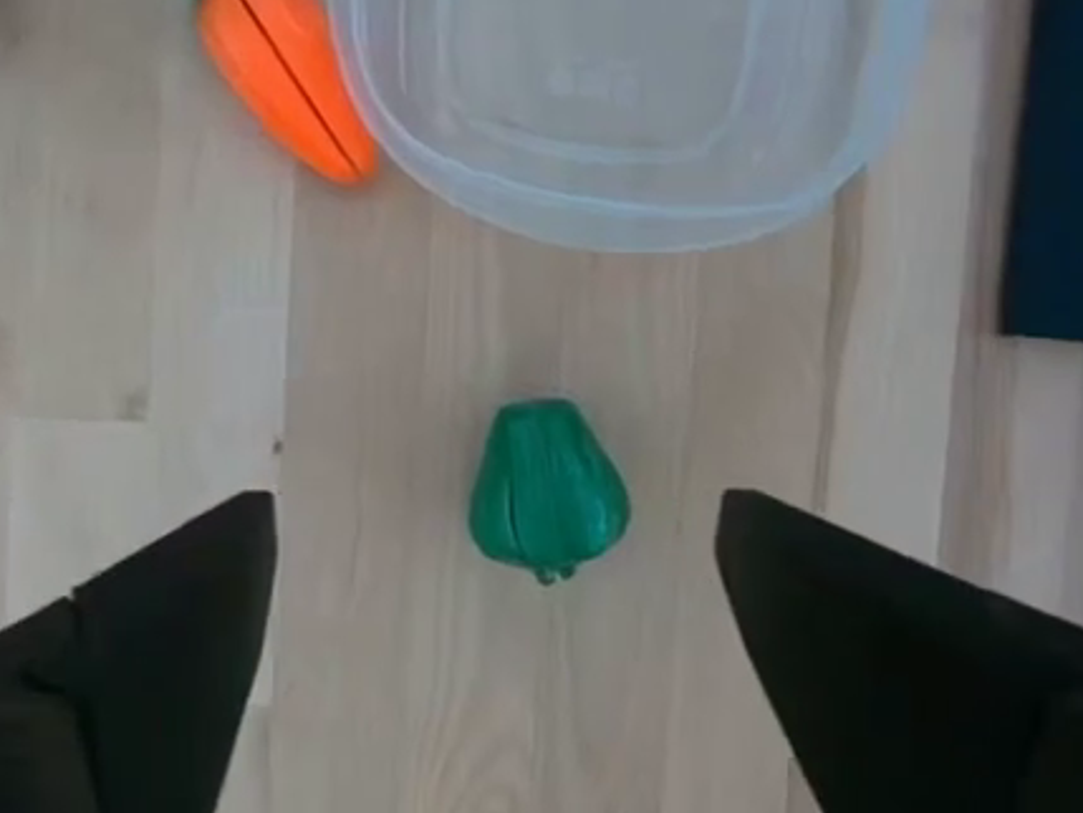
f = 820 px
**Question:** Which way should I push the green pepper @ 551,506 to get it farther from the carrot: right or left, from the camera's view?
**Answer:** Right.

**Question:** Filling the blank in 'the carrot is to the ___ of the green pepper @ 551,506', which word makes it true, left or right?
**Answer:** Left.

